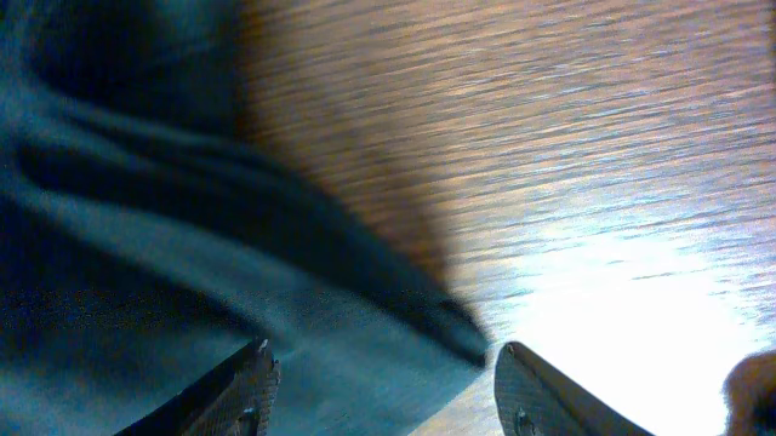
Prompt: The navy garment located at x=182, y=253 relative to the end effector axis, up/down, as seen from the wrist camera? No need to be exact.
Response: up 1 centimeter

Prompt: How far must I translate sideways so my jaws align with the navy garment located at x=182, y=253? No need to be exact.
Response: left 6 centimeters

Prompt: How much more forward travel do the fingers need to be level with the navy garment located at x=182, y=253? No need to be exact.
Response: 3 centimeters

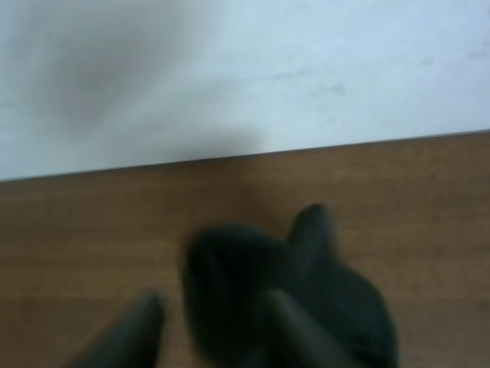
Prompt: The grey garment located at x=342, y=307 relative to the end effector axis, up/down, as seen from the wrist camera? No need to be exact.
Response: down 14 centimeters

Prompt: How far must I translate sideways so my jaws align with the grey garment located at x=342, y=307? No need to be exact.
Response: right 11 centimeters

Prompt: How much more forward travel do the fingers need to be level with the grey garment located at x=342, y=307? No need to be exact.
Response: 14 centimeters

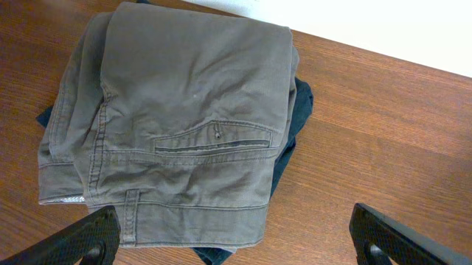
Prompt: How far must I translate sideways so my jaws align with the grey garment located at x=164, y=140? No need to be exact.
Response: left 8 centimeters

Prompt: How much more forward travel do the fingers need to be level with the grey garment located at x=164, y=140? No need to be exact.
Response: 16 centimeters

